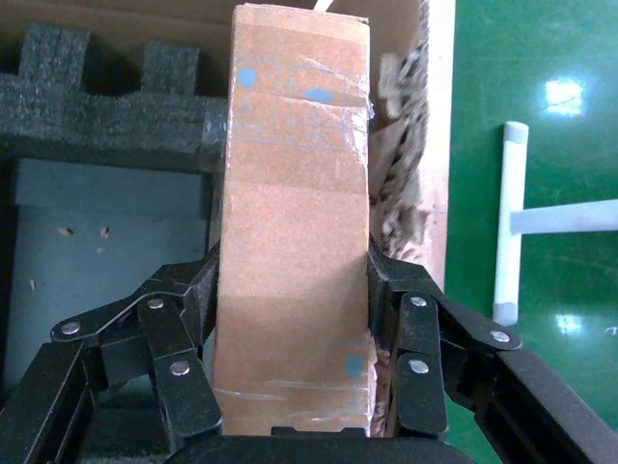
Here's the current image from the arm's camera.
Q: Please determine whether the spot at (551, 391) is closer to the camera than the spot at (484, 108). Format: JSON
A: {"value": true}
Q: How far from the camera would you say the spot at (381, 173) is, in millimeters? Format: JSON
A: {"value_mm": 182}
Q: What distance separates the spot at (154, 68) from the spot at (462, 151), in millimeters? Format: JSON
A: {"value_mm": 937}
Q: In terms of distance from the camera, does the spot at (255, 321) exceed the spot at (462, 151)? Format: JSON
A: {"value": false}
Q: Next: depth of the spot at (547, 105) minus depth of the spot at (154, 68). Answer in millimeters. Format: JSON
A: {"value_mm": 849}
